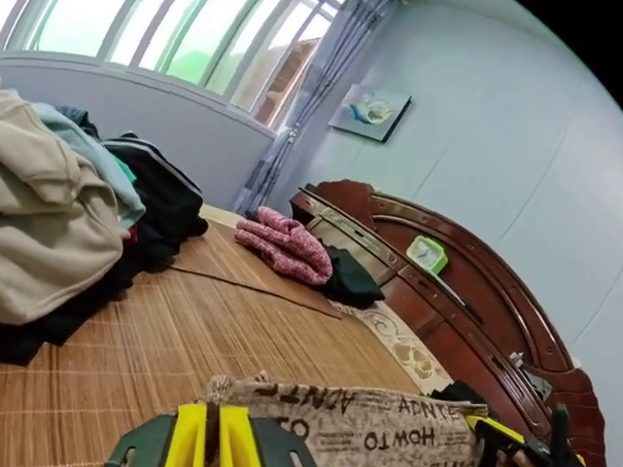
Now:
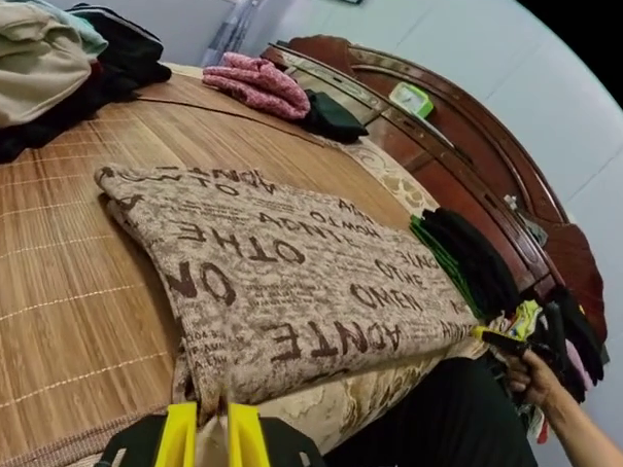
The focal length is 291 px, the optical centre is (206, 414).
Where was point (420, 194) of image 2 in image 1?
[430, 364]
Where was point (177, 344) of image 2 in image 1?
out of view
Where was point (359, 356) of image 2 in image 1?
out of view
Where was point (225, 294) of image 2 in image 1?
out of view
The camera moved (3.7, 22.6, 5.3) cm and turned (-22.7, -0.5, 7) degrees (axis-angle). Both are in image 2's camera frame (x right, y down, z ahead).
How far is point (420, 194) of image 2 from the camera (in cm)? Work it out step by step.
Same point in image 1: (430, 364)
Lens distortion: too large to triangulate
Depth ≈ 91.3 cm
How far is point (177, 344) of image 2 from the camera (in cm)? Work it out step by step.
Same point in image 1: out of view, so can't triangulate
Depth ≈ 28.7 cm
